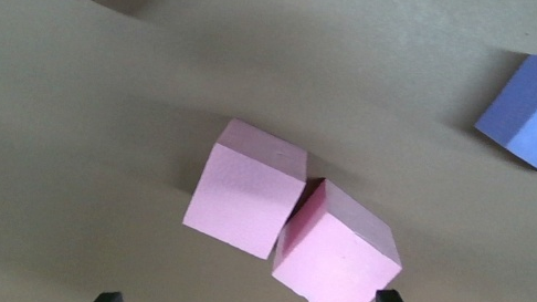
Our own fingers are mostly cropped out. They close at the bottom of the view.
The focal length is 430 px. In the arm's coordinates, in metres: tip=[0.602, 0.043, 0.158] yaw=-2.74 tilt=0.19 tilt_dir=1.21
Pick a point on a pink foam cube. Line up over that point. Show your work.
Pink foam cube: at (252, 180)
Spot straight below the gripper: (280, 198)
Gap right in the picture ≈ -0.017 m
Gap up in the picture ≈ 0.011 m
Picture right, in the arm's axes = (cos(yaw), sin(yaw)) = (cos(-2.74), sin(-2.74)) = (-0.920, -0.391)
Picture up, in the arm's axes = (-sin(yaw), cos(yaw)) = (0.391, -0.920)
Move = gap right * picture right + gap up * picture up = -0.017 * (-0.920, -0.391) + 0.011 * (0.391, -0.920) = (0.020, -0.003) m
Goal = tip + move = (0.602, 0.043) + (0.020, -0.003) = (0.622, 0.040) m
Distance to move = sqrt(0.020^2 + (-0.003)^2) = 0.02022 m
Already lined up (within 0.02 m)? 0.02022 >= 0.02, so no
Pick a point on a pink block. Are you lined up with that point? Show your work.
Pink block: at (336, 250)
Spot straight below the gripper: (280, 198)
Gap right in the picture ≈ 0.034 m
Gap up in the picture ≈ -0.036 m
Picture right, in the arm's axes = (cos(yaw), sin(yaw)) = (cos(-2.74), sin(-2.74)) = (-0.920, -0.391)
Picture up, in the arm's axes = (-sin(yaw), cos(yaw)) = (0.391, -0.920)
Move = gap right * picture right + gap up * picture up = 0.034 * (-0.920, -0.391) + (-0.036) * (0.391, -0.920) = (-0.045, 0.020) m
Goal = tip + move = (0.602, 0.043) + (-0.045, 0.020) = (0.557, 0.063) m
Distance to move = sqrt((-0.045)^2 + 0.020^2) = 0.049 m
Lined up (within 0.02 m)? 0.049 >= 0.02, so no
